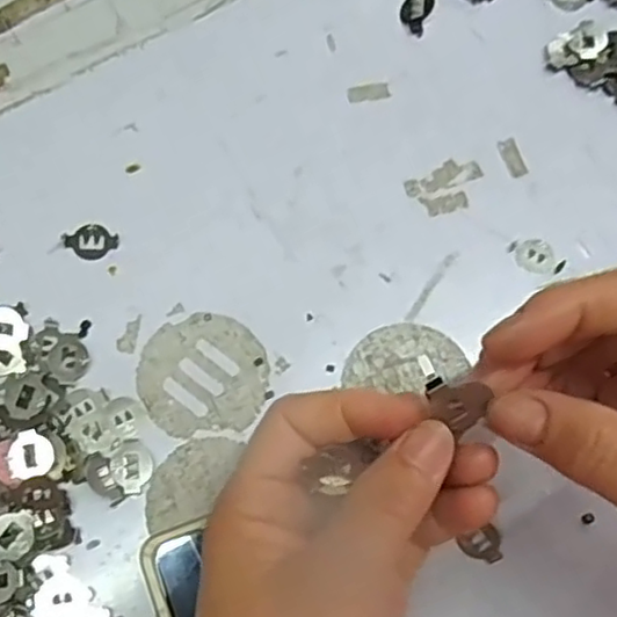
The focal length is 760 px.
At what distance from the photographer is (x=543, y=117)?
364mm

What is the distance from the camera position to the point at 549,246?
344mm

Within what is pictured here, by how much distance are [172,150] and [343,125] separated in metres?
0.078

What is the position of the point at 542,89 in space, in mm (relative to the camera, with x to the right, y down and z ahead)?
(105, -97, 369)

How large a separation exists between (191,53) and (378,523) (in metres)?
0.240

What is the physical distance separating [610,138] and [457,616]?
22.2 cm

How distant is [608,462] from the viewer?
214 mm

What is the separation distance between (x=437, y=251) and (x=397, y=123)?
63 mm

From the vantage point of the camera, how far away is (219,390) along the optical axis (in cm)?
31.0

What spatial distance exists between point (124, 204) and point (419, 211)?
0.424ft

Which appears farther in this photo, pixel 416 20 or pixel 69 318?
pixel 416 20

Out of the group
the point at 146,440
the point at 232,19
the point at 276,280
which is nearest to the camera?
the point at 146,440

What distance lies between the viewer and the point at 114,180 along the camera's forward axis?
33.4cm

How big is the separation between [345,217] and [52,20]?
16.4 cm

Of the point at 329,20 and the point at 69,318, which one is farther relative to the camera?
the point at 329,20

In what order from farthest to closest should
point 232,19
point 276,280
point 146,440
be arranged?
1. point 232,19
2. point 276,280
3. point 146,440

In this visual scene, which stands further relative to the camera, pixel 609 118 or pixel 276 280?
pixel 609 118

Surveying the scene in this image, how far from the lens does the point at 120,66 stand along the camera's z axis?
1.155ft

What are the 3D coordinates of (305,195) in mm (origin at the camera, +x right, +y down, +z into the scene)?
(-2, -49, 342)

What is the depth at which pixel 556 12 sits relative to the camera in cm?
38.2

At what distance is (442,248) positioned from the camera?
341 mm

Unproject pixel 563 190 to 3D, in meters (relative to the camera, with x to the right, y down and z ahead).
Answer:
(0.112, -0.050, 0.355)

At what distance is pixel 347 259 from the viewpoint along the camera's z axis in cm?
33.5
